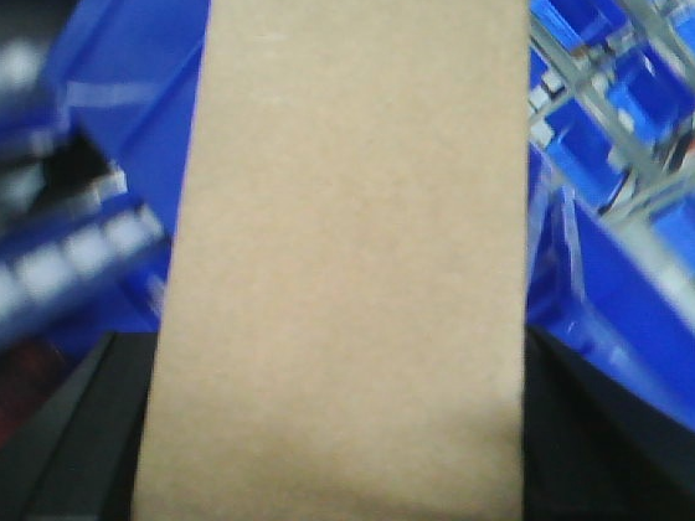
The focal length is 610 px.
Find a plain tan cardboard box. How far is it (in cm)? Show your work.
Position in the image: (339, 381)
Opposite edges: (181, 221), (523, 226)
Span in the image = sqrt((523 - 181)^2 + (226 - 221)^2) = 342 px
Physical span: about 5.3 cm
Distance from the camera = focal length * physical span / span in the image = 610 * 5.3 / 342 = 9.5 cm
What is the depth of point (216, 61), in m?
0.105
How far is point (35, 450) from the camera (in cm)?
7.9
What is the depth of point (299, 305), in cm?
9.3
